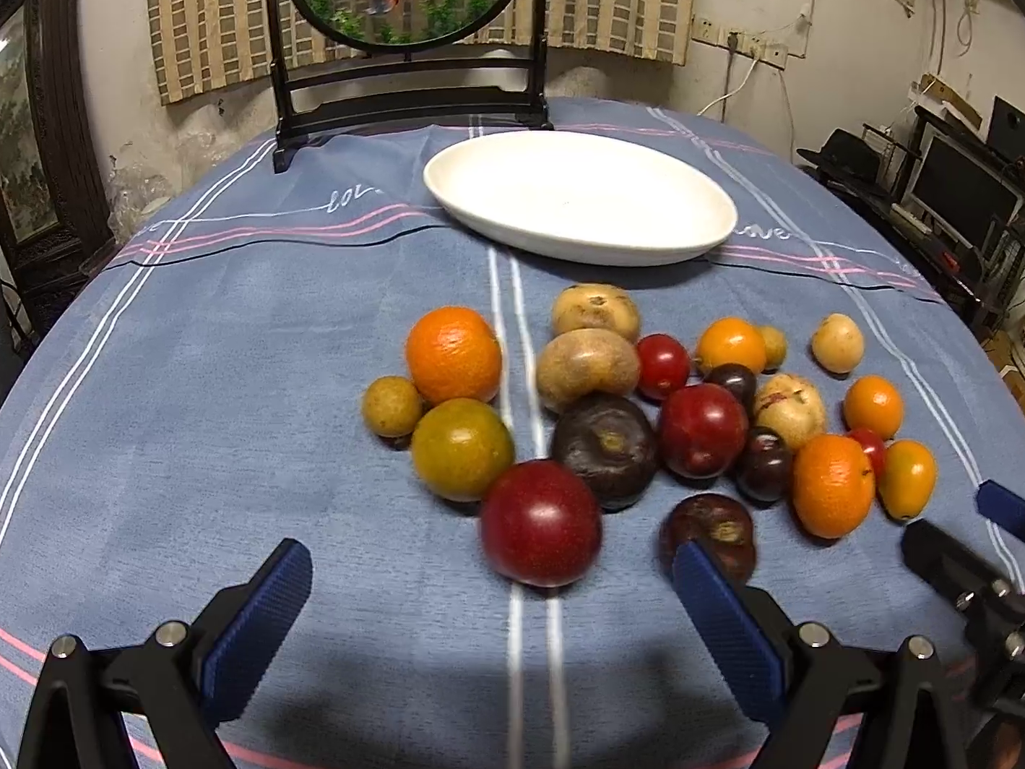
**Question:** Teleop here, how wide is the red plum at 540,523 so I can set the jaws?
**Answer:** Around 1.5 in across.

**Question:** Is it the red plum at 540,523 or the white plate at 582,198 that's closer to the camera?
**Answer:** The red plum, it seems.

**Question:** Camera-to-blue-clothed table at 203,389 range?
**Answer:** Somewhere near 8.1 in.

